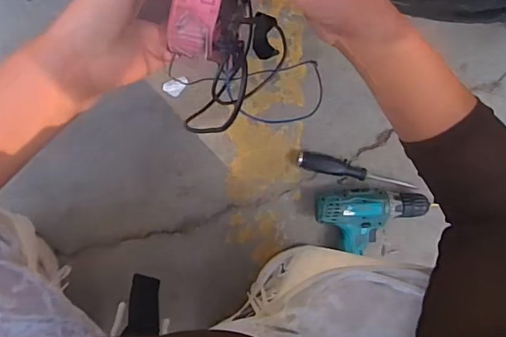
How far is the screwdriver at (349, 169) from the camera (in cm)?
74.7
